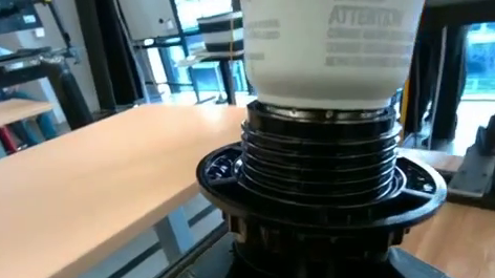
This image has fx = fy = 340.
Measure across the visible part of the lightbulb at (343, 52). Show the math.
Actual span ≈ 3.5 cm
Opposite edges: (244, 52), (411, 52)
Span in pixels = 411 − 244 = 167 px
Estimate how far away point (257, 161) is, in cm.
7.8
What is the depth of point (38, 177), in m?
0.808
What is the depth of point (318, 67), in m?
0.066
